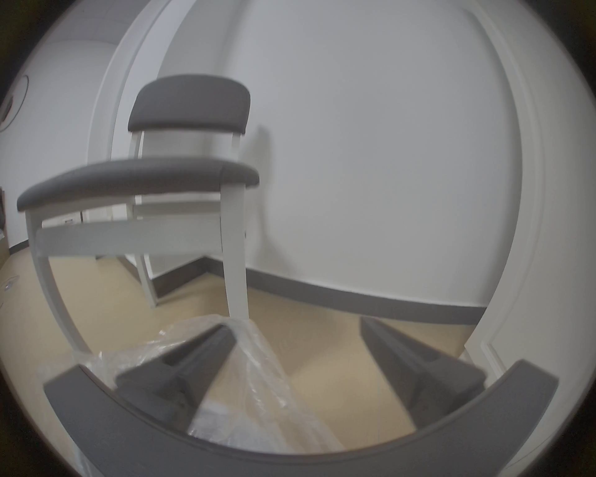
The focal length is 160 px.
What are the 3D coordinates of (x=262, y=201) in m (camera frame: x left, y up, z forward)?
(0.132, 0.137, 0.573)

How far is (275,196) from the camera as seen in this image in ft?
1.817

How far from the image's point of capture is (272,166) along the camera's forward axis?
531 millimetres

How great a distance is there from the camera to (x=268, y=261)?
2.047 feet

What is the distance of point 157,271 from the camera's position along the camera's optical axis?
49.3 cm

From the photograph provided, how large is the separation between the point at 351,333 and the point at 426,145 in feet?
2.120

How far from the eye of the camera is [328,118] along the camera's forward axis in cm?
43.7

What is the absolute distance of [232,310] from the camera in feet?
0.622

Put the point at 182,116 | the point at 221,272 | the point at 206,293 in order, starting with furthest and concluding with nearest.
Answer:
the point at 221,272 > the point at 206,293 > the point at 182,116

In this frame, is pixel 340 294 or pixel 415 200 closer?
pixel 415 200

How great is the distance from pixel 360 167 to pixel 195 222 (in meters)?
0.470

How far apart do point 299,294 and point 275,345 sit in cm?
23.2

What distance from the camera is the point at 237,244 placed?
0.553 ft

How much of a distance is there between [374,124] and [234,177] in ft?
1.628

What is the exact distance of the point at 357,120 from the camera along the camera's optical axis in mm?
414

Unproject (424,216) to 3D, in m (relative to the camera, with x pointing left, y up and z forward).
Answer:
(-0.398, 0.071, 0.423)

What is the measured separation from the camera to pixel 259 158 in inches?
21.15

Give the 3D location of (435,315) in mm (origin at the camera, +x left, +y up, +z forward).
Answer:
(-525, -291, 459)

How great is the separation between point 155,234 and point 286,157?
48.0cm

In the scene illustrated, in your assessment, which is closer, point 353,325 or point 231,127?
point 231,127

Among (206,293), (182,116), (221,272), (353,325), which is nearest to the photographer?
(182,116)

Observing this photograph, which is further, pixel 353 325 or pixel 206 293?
pixel 206 293

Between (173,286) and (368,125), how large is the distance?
3.094ft
